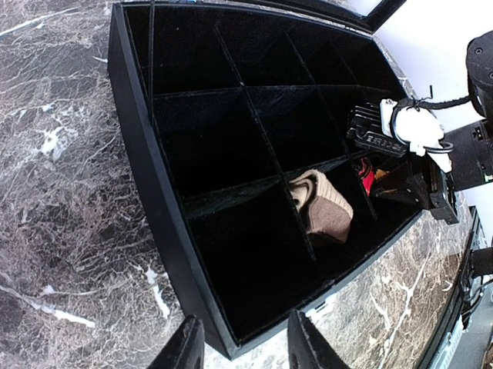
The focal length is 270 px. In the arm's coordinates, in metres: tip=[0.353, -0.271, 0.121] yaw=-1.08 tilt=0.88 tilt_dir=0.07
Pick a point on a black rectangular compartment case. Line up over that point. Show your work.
Black rectangular compartment case: at (199, 182)
Where the gripper would land: (216, 314)
Error right in the picture ~ 0.009 m, after correcting for the viewing angle (in raw pixels, the point is left of the landing spot)
Error up in the picture ~ 0.094 m
Picture right, in the arm's axes = (cos(yaw), sin(yaw)) = (cos(-1.08), sin(-1.08)) = (0.471, -0.882)
Picture up, in the arm's axes = (-sin(yaw), cos(yaw)) = (0.882, 0.471)
Move = error right * picture right + error up * picture up = 0.009 * (0.471, -0.882) + 0.094 * (0.882, 0.471) = (0.087, 0.036) m
Goal = tip + move = (0.353, -0.271) + (0.087, 0.036) = (0.440, -0.235) m
Distance to move = sqrt(0.087**2 + 0.036**2) = 0.094 m
Lined up already (within 0.02 m)? 0.094 >= 0.02, so no
